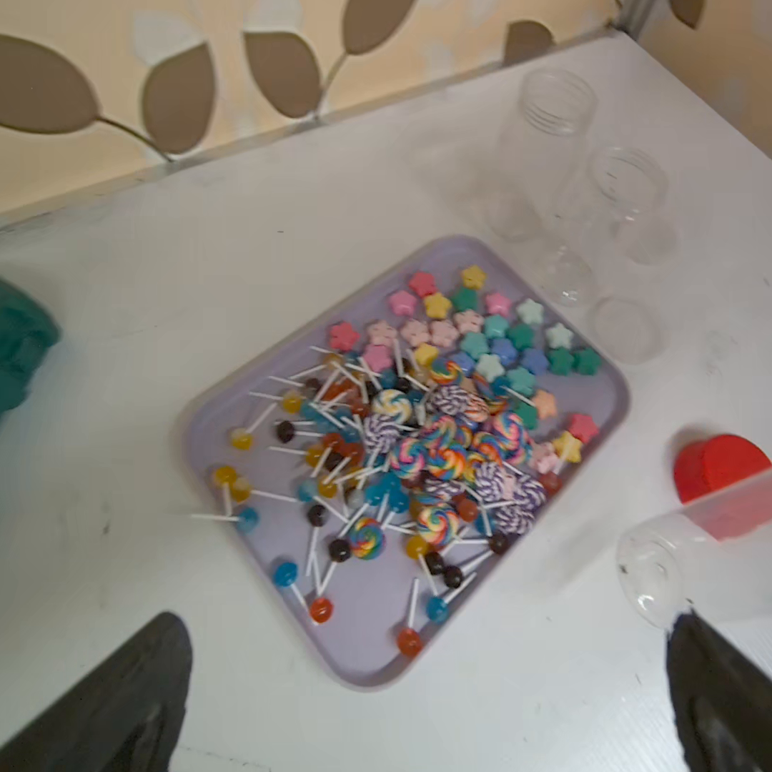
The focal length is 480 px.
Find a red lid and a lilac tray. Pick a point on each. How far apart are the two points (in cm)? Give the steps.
Red lid: at (720, 461), depth ~ 36.8 cm
Lilac tray: at (367, 592), depth ~ 31.6 cm
Gap across the image ~ 27.3 cm
Depth gap = 36.8 - 31.6 = 5.2 cm
Total distance = sqrt(gap across the image**2 + depth gap**2) = sqrt(27.3**2 + 5.2**2) = 27.8 cm
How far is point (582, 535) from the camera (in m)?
0.357
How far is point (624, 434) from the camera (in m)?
0.398
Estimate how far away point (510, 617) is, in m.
0.324
